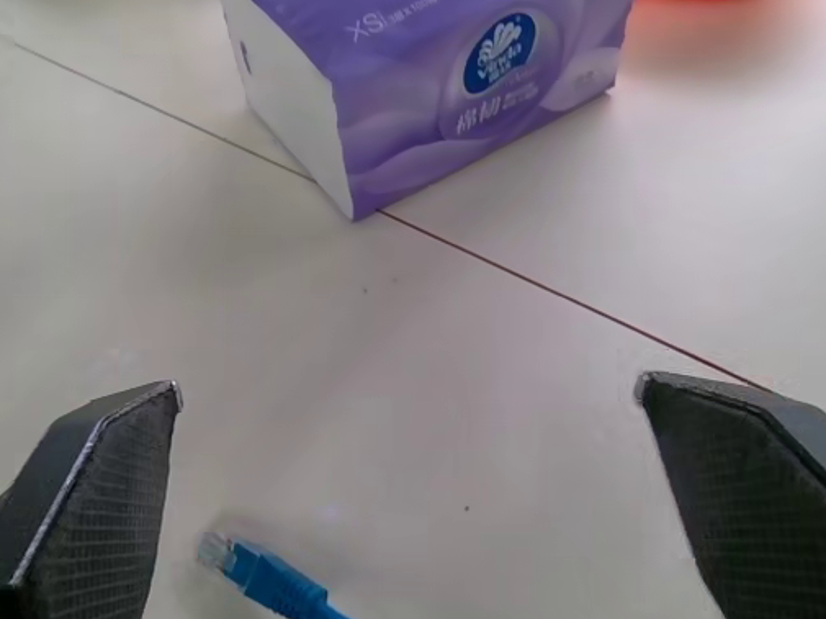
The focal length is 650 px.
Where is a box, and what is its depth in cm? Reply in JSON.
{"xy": [388, 84], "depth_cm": 20.2}
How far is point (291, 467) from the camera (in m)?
0.19
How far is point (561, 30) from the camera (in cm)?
22.4
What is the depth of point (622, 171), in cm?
23.7
